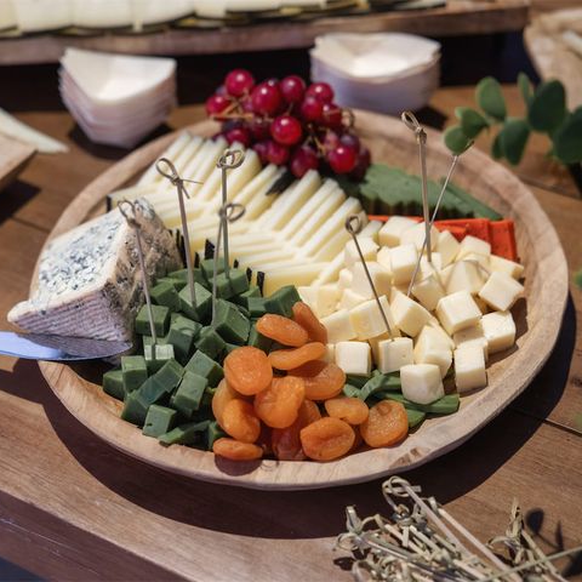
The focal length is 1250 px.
Q: Confirm or deny: the wooden round platter at (429, 432) is wider than 80 cm. Reply YES or NO.
A: NO
Q: How wide is the blue cheese wedge from the gripper's point of view, in cm? Digits only.
A: 8
Q: Can you tell me which is farther away, the wooden round platter at (429, 432) or the bunch of red grape?
A: bunch of red grape
